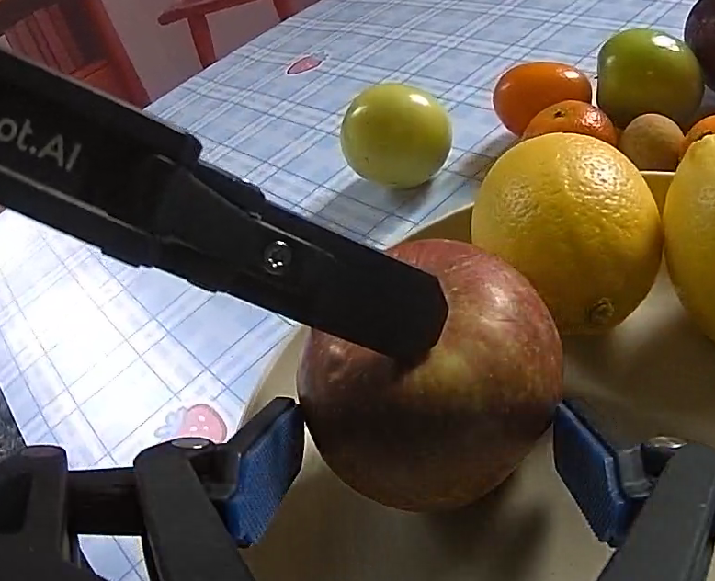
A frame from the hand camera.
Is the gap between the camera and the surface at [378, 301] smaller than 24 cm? Yes.
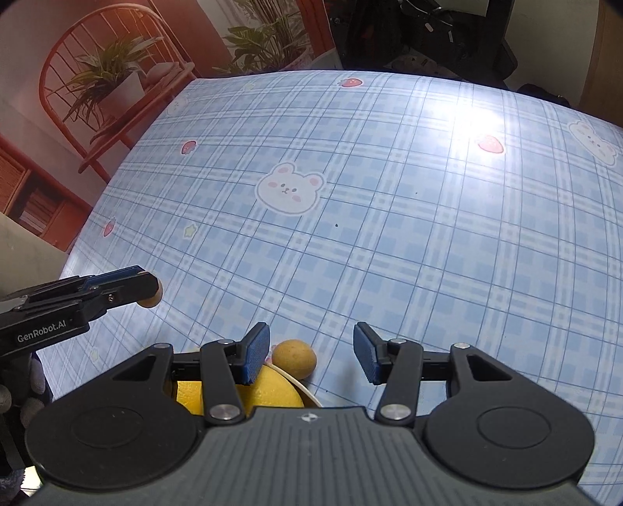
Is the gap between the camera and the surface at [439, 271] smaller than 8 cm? No.
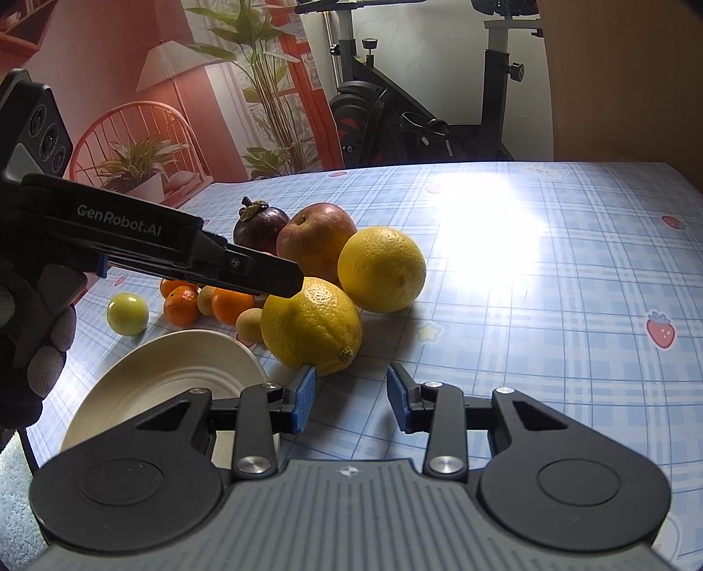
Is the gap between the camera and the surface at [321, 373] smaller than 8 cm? No.
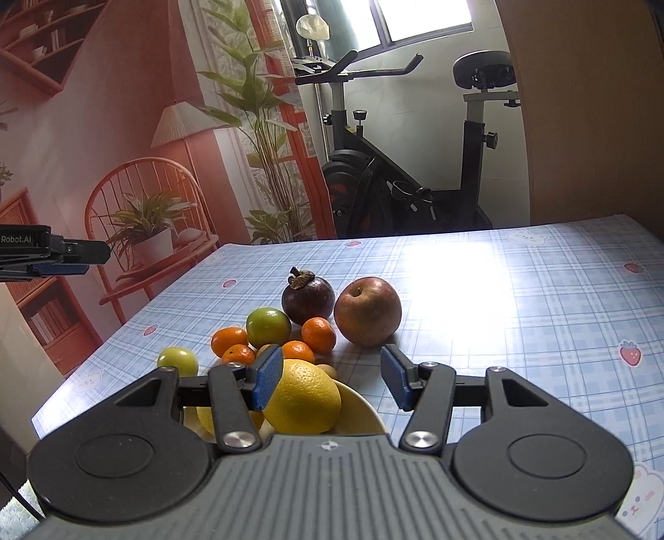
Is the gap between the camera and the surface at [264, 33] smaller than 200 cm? Yes.
